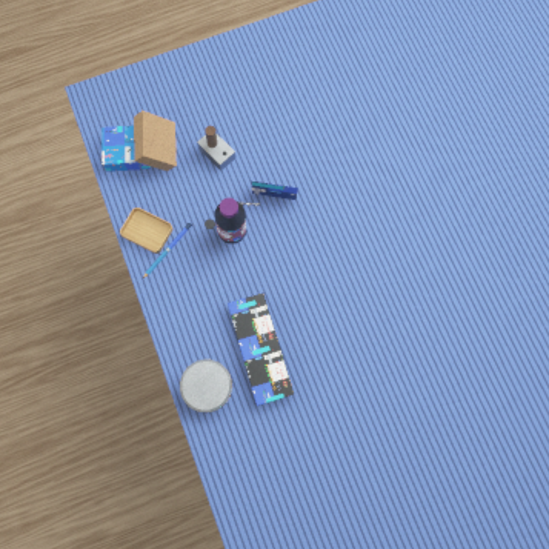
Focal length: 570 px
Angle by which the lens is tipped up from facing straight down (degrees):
14
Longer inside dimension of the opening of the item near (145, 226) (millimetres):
76
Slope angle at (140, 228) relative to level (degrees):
0
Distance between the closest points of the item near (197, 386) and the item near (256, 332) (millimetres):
28
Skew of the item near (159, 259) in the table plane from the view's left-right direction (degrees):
52
